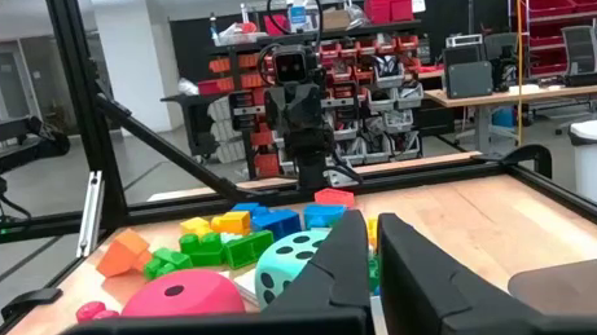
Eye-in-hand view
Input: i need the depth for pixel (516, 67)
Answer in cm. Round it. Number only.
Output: 250
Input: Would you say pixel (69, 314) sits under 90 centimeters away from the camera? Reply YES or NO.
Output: YES.
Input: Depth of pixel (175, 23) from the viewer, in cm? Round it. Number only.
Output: 504
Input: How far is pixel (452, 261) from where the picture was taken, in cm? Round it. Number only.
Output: 7
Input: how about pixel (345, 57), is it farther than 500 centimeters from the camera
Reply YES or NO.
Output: NO.
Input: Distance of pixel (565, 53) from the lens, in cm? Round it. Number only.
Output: 415
